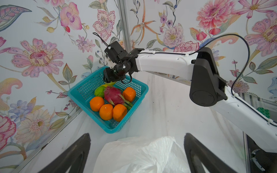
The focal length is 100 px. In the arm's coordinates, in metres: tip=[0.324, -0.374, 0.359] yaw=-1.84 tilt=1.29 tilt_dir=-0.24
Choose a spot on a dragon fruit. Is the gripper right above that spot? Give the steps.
Dragon fruit: at (114, 95)
Spot straight below the gripper: (142, 164)
Offset right in the image ~ -0.136 m
Offset up in the image ~ 0.284 m
Image right, in the arm's axes = (cos(yaw), sin(yaw)) = (cos(-1.84), sin(-1.84)) = (-0.266, -0.964)
Image up, in the arm's axes = (-sin(yaw), cos(yaw)) = (0.964, -0.266)
Move = offset right * image right + offset up * image up = -0.136 * (-0.266, -0.964) + 0.284 * (0.964, -0.266) = (0.310, 0.056) m
Goal = tip + move = (0.324, -0.374) + (0.310, 0.056) = (0.634, -0.318) m
Distance to move = sqrt(0.310**2 + 0.056**2) = 0.315 m
Lined up (within 0.02 m)? 0.315 >= 0.02, so no
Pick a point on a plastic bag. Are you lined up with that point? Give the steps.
Plastic bag: at (142, 155)
Spot straight below the gripper: (142, 164)
Offset right in the image ~ 0.001 m
Offset up in the image ~ 0.009 m
Image right, in the arm's axes = (cos(yaw), sin(yaw)) = (cos(-1.84), sin(-1.84)) = (-0.266, -0.964)
Image up, in the arm's axes = (-sin(yaw), cos(yaw)) = (0.964, -0.266)
Move = offset right * image right + offset up * image up = 0.001 * (-0.266, -0.964) + 0.009 * (0.964, -0.266) = (0.008, -0.003) m
Goal = tip + move = (0.324, -0.374) + (0.008, -0.003) = (0.332, -0.377) m
Distance to move = sqrt(0.008**2 + (-0.003)**2) = 0.009 m
Lined up (within 0.02 m)? 0.009 < 0.02, so yes
